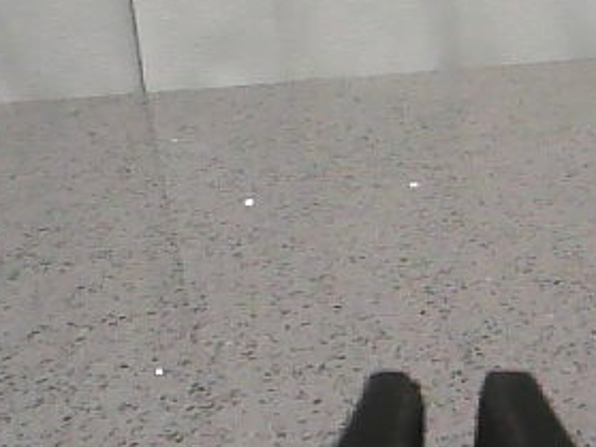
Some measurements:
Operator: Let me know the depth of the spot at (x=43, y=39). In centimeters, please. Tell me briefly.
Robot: Looking through the camera, the spot at (x=43, y=39) is about 64.0 cm away.
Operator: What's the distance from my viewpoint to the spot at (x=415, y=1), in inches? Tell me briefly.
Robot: From the viewpoint of this photo, the spot at (x=415, y=1) is 24.4 in away.
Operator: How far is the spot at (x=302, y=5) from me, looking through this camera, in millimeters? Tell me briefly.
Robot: In camera coordinates, the spot at (x=302, y=5) has a depth of 617 mm.
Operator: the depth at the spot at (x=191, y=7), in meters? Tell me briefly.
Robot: The camera is separated from the spot at (x=191, y=7) by 0.622 m.
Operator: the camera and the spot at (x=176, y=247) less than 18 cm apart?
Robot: no
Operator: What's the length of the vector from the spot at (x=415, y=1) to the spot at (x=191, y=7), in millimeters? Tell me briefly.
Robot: The 3D distance between the spot at (x=415, y=1) and the spot at (x=191, y=7) comes to 131 mm.
